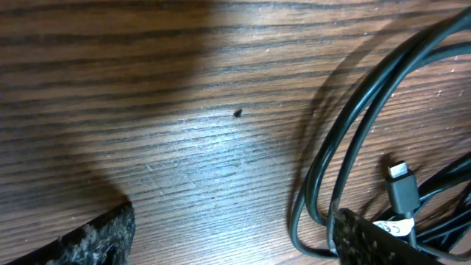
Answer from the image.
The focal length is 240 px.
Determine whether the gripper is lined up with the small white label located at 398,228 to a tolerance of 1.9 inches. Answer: No.
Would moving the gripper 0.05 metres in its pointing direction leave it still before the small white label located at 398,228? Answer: No.
